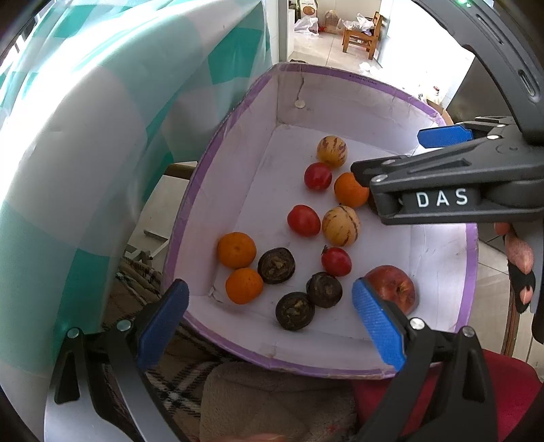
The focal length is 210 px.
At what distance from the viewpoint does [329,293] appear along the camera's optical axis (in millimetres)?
199

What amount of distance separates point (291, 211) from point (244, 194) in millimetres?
68

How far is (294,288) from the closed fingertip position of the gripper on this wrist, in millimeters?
105

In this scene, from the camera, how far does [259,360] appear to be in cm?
10.5

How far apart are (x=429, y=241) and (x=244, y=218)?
0.771ft

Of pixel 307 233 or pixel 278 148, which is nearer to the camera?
pixel 307 233

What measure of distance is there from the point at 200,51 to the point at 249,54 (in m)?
0.097

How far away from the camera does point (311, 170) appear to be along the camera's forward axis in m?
0.252

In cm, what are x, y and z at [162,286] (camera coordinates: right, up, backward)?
(-7.3, -4.2, -12.2)

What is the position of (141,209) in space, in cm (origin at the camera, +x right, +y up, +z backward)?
(-11.9, 1.3, -16.5)

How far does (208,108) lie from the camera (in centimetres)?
15.5

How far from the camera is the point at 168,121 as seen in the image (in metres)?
0.144

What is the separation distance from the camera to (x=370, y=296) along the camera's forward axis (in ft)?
0.300

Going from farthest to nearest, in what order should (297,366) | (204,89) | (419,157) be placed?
(204,89) > (297,366) > (419,157)

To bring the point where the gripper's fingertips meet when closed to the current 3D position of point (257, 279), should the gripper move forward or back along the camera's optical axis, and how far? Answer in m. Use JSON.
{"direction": "forward", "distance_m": 0.072}

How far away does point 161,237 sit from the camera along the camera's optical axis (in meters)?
0.719

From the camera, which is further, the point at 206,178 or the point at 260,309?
the point at 260,309

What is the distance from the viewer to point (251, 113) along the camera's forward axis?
0.209 meters

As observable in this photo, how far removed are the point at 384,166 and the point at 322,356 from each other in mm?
138

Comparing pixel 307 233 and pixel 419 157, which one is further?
pixel 307 233

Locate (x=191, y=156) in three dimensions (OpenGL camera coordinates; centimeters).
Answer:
(-7.7, 6.4, -18.5)

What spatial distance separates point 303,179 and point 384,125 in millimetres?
156

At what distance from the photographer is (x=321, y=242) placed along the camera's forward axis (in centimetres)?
24.4

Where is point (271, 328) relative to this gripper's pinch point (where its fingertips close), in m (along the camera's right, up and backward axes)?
(0.000, -0.070, -0.061)

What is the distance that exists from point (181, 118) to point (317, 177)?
0.170 meters

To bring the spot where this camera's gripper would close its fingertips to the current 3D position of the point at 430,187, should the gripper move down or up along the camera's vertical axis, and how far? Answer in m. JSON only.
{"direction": "up", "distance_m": 0.049}

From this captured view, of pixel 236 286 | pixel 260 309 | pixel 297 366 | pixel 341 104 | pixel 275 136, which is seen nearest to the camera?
pixel 297 366
